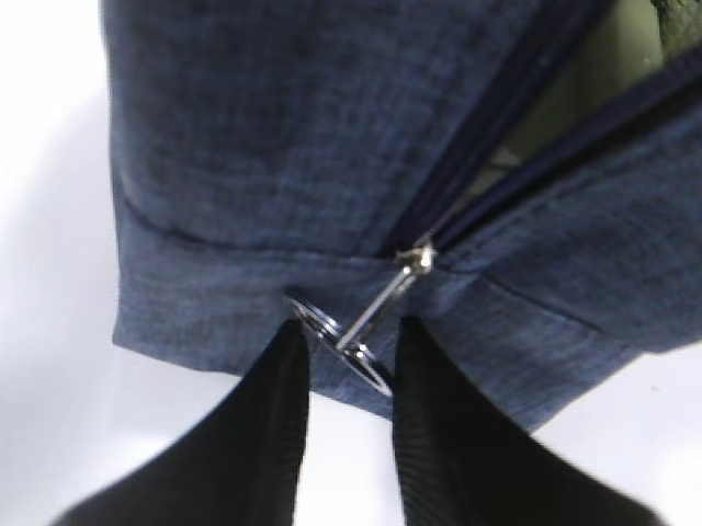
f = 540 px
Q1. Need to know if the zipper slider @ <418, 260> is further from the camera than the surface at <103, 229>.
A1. No

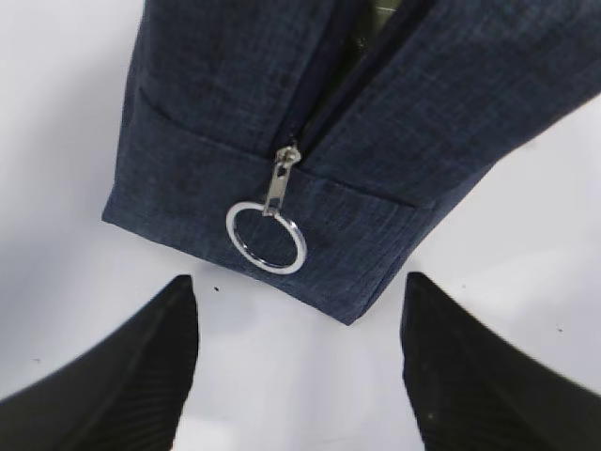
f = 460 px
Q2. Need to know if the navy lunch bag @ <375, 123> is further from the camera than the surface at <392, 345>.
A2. No

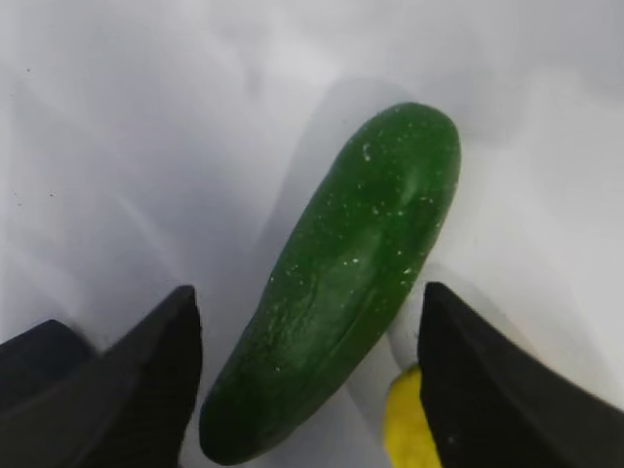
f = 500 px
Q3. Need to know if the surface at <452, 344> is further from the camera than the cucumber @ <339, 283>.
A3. No

